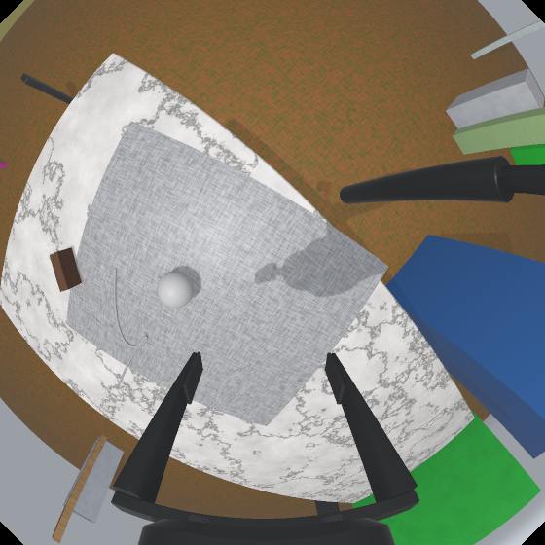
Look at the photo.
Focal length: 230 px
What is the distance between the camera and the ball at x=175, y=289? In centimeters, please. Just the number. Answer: 23
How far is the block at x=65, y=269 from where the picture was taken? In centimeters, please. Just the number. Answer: 22
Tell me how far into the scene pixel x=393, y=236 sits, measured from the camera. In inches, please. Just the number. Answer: 44
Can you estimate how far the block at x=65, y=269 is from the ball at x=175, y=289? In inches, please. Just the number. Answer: 7
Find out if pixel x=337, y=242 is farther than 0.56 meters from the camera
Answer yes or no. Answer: no
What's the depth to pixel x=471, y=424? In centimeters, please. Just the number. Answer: 45
